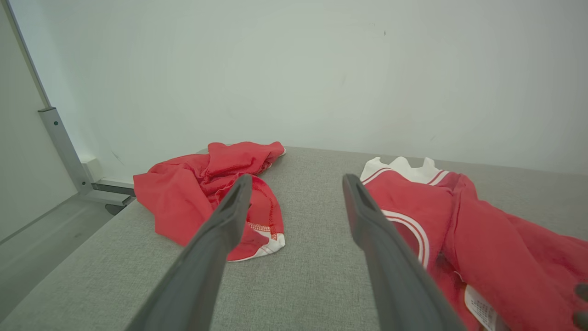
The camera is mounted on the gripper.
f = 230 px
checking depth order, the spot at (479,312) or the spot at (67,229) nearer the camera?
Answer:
The spot at (479,312) sits closer.
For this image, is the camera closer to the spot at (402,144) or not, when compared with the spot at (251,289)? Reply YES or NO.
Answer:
NO.
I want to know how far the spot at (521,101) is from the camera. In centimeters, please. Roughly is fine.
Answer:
The depth is 54 centimetres.
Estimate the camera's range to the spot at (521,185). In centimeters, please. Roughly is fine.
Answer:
I'd say 38 centimetres.
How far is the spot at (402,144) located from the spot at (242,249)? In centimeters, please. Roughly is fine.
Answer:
~57 centimetres
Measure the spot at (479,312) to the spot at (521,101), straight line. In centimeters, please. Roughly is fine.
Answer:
That's roughly 64 centimetres.
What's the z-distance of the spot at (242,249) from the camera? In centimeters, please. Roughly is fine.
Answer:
23 centimetres or so.
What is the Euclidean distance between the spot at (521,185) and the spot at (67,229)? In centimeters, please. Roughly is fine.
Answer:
That's roughly 127 centimetres.
